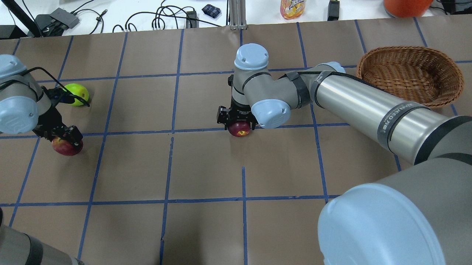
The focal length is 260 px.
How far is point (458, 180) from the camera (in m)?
0.217
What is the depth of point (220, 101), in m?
0.938
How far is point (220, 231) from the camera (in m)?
0.749
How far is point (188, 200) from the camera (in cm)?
79.4
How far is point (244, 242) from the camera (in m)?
0.735
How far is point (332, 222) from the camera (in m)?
0.242
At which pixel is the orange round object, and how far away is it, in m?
(401, 8), 1.099 m
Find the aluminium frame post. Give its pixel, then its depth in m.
(237, 8), 0.977 m
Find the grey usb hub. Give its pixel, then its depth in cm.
(69, 19), 122.6 cm
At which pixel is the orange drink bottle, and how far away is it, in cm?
(289, 9), 115.4 cm
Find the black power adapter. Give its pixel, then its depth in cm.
(333, 7), 116.6 cm
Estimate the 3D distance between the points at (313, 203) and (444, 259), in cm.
60.1
